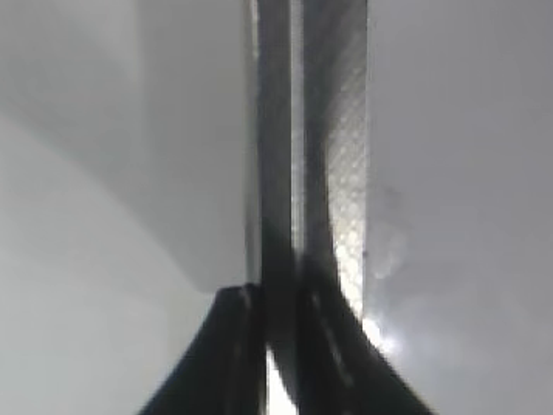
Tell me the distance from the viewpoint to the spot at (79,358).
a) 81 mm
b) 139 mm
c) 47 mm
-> b) 139 mm
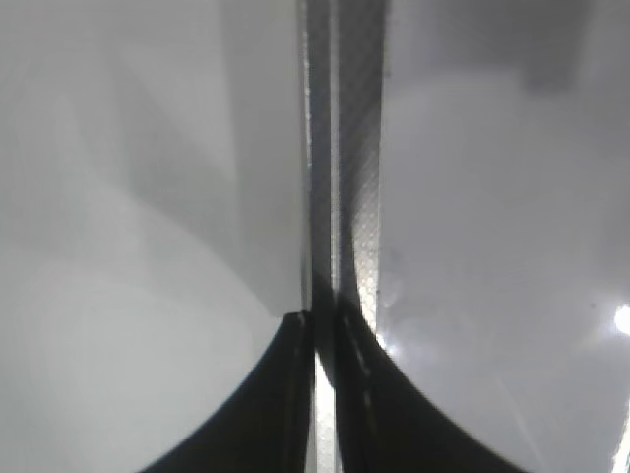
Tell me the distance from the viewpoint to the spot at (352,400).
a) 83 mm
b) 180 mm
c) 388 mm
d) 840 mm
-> a) 83 mm
